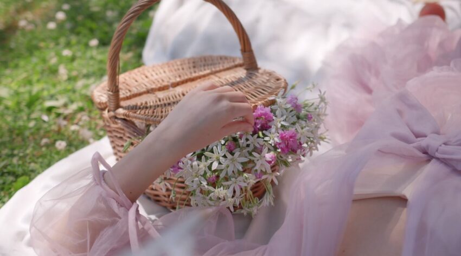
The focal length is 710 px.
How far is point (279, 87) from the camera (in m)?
1.07
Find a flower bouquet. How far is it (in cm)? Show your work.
Pixel: (251, 156)
Opposite edges: (177, 206), (325, 109)
Size in the image = sqrt((325 - 177)**2 + (206 - 109)**2) = 177 px
Actual size ~ 24.0 cm
Depth = focal length * actual size / size in the image = 710 * 24.0 / 177 = 96.3 cm
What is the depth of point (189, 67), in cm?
122.2
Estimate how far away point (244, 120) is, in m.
0.93
